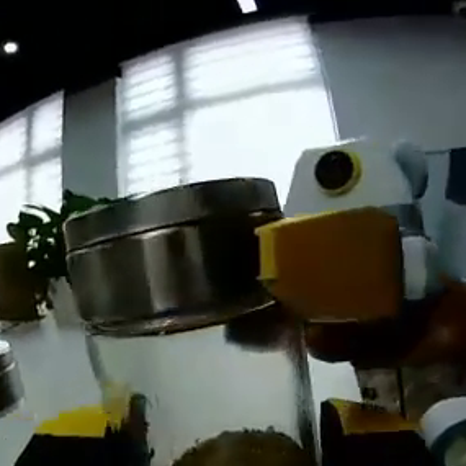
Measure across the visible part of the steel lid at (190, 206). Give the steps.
Actual span ≈ 5.1 cm
Edge pixels: (64, 230), (275, 191)
Span in the image = √((275 - 64)² + (230 - 191)²) = 215 px
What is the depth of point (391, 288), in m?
0.070
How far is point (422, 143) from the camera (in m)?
1.971
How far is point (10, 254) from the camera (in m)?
0.900
